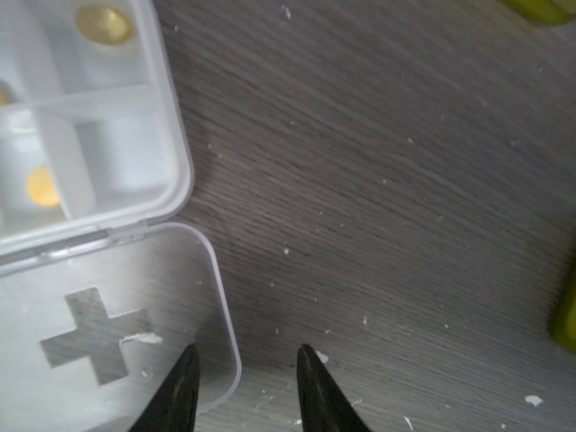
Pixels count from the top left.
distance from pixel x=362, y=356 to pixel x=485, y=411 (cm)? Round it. approximately 8 cm
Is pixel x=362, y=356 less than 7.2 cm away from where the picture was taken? no
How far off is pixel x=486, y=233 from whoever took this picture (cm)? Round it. approximately 12 cm
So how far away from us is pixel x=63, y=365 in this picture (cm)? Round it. approximately 8 cm
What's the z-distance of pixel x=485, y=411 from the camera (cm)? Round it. approximately 14 cm
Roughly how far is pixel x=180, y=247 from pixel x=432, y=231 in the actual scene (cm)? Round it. approximately 11 cm
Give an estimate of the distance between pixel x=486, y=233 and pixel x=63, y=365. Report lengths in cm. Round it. approximately 18 cm
